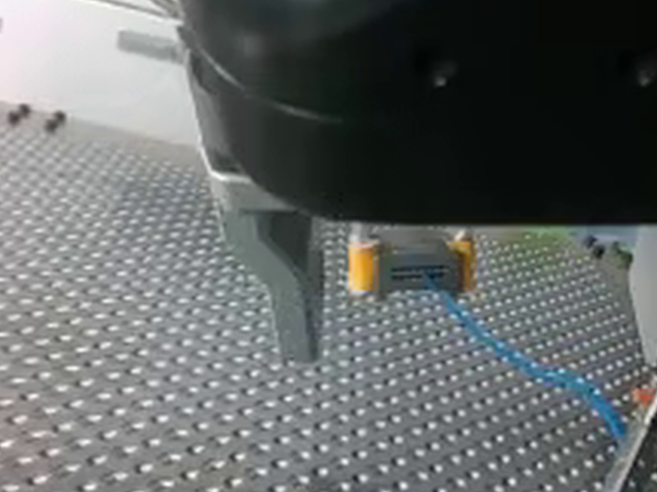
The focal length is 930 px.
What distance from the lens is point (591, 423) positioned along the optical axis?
54.6 centimetres

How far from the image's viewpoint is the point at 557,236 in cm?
86.0

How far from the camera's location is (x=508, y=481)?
47.1 centimetres

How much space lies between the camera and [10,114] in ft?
2.71

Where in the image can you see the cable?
[530, 365]

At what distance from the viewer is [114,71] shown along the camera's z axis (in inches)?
48.45

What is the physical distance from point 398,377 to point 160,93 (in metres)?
0.73

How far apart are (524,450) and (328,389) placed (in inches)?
4.48

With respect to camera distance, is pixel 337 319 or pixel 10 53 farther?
pixel 10 53

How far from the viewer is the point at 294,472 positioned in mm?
439

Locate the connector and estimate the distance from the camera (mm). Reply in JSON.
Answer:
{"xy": [414, 267], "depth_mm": 467}

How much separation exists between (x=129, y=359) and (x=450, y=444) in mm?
177

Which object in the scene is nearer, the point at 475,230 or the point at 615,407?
the point at 615,407

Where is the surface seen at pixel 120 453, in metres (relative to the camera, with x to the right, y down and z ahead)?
(-0.095, 0.095, 0.431)

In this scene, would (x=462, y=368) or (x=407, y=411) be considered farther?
(x=462, y=368)

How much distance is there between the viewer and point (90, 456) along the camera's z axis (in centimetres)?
42.1

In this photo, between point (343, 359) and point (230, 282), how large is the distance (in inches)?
4.19

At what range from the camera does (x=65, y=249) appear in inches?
23.99

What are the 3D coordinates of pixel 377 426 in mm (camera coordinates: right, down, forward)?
(26, 97, 494)
